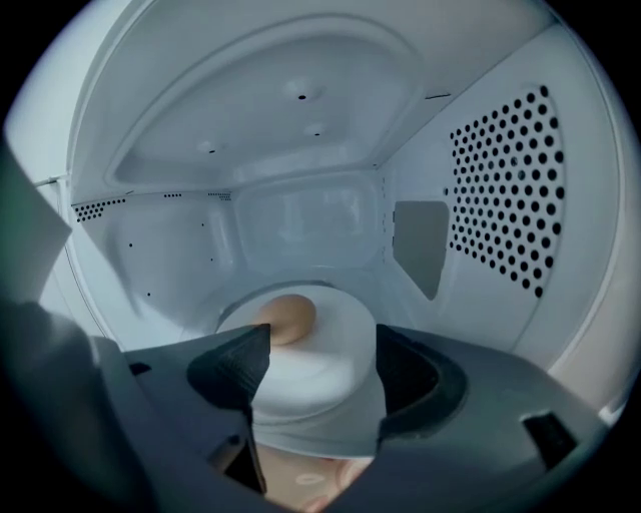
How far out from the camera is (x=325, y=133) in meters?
0.14

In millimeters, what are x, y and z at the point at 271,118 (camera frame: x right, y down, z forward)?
(-44, -124, 107)

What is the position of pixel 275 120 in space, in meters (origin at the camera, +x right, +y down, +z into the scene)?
(-0.041, -0.125, 0.111)

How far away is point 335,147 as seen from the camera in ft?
0.57

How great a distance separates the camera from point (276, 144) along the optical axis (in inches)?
6.11

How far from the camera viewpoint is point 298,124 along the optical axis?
0.12 m

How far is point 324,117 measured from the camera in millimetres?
115

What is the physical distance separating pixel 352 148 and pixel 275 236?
0.22 meters

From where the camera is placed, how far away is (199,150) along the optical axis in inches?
4.89

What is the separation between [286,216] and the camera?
29.6cm

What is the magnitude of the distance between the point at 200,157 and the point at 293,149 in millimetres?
119

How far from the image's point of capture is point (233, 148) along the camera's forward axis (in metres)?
0.14

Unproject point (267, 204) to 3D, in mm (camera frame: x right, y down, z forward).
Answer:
(-107, -101, 292)

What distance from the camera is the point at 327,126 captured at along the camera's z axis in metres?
0.13
